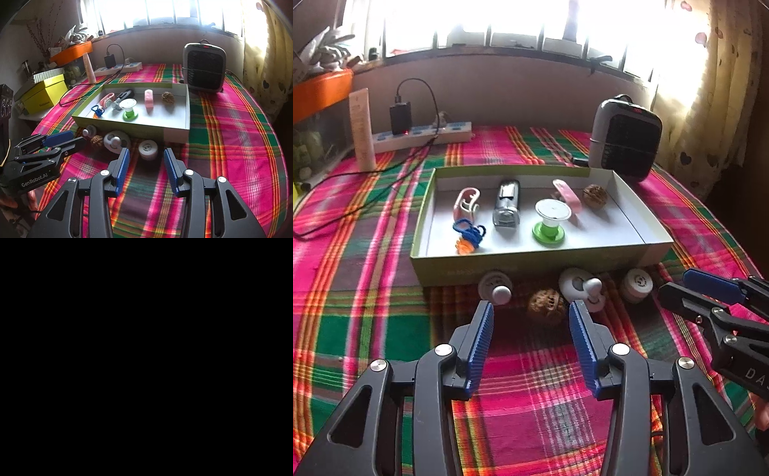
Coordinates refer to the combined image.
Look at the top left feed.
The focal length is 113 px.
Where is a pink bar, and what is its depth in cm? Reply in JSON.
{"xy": [148, 98], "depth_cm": 23.9}
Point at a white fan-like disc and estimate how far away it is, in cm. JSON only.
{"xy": [115, 141], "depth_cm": 16.6}
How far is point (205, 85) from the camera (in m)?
0.26
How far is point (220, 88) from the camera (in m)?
0.24
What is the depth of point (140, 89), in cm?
29.0
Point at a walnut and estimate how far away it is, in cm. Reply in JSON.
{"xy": [168, 97], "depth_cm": 23.1}
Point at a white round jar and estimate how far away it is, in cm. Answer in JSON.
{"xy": [148, 147], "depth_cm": 15.8}
